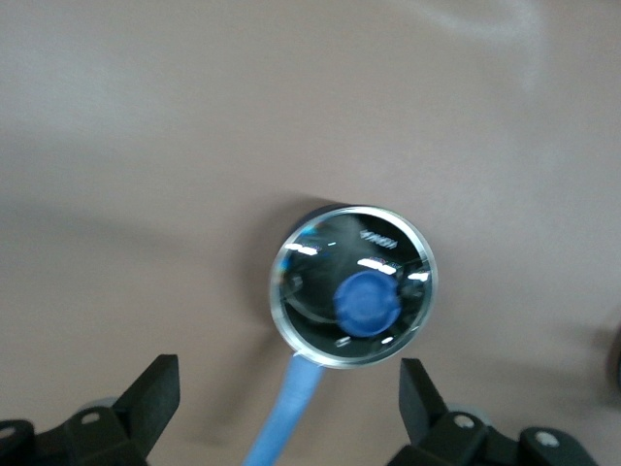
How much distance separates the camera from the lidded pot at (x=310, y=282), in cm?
approx. 40.1 cm
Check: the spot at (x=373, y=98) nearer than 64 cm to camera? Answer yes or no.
yes
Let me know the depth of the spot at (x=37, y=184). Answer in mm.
approx. 409 mm
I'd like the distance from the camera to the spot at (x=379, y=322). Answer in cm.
approx. 33.8 cm
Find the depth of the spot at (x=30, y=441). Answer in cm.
approx. 9.8 cm
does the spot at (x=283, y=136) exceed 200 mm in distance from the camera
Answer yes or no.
yes
